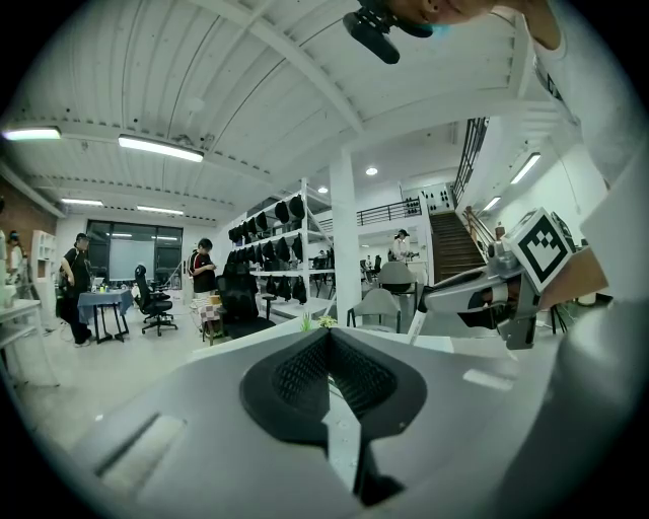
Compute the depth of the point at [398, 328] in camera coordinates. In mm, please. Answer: 1230 mm
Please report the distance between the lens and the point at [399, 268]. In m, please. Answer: 1.661 m
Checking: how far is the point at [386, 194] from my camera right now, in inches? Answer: 288.9 in
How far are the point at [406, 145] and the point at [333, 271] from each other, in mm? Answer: 4866 mm
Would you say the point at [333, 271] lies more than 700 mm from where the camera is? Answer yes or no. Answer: yes
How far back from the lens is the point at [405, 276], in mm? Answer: 1629 mm
